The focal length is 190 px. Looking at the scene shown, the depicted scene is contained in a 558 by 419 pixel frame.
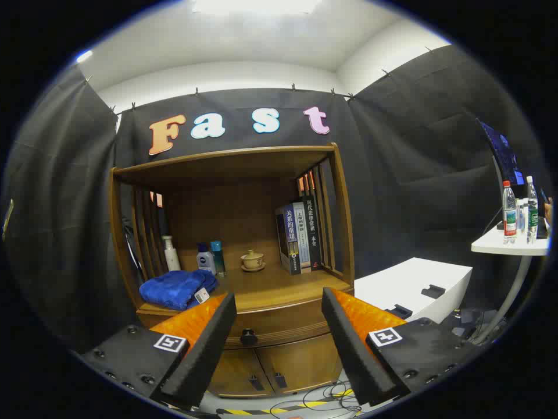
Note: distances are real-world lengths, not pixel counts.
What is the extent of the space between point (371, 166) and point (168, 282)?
1435 mm

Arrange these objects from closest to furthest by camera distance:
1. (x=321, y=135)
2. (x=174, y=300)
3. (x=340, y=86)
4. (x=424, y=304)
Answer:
(x=174, y=300)
(x=424, y=304)
(x=321, y=135)
(x=340, y=86)

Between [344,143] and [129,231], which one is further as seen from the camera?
[344,143]

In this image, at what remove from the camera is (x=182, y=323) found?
83 mm

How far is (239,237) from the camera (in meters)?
0.734

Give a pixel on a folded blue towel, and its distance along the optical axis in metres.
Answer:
[176, 288], 0.364 metres

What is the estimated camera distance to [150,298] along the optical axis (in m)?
0.333

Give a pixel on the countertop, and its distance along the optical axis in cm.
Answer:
(277, 284), 50.2 cm

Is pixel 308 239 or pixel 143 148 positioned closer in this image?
pixel 308 239

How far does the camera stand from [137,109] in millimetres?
915

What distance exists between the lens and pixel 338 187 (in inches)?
17.53

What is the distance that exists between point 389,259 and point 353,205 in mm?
534

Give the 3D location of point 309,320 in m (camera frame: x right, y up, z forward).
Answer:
(0.074, -0.302, 0.377)

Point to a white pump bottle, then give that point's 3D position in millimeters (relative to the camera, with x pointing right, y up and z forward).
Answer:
(171,254), at (-381, -176, 578)

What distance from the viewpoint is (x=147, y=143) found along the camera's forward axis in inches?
36.75

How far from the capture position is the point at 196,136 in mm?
1004

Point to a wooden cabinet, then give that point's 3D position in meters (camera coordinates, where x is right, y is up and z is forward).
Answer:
(230,169), at (-0.137, 0.130, 0.516)

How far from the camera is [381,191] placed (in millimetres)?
1231

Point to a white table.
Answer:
[515, 249]

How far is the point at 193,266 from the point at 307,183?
58.3 cm

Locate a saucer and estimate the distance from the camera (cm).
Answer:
(257,269), 64.9 cm

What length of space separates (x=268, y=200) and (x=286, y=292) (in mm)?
438

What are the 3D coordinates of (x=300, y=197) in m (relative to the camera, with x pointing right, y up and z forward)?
(0.069, 0.045, 0.614)
